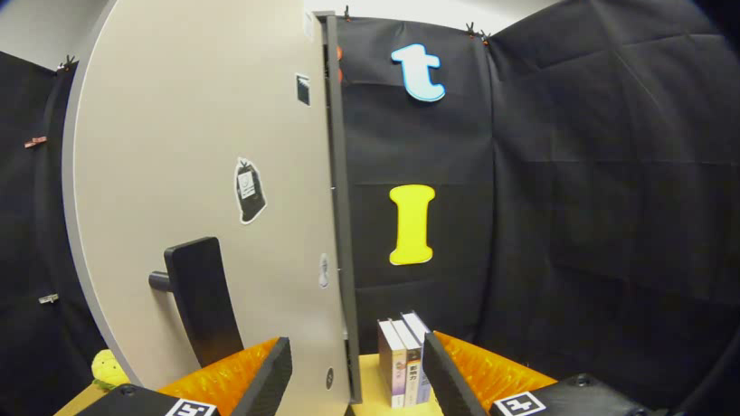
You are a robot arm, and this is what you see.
> Give the depth of the spot at <324, 24> relative to the camera.
38.4 cm.
> Looking at this photo, what's the depth of the spot at <406, 162>?
91.8 cm.
> How far do you reckon the spot at <385, 304> is from the spot at <360, 332>?
14.3 cm.
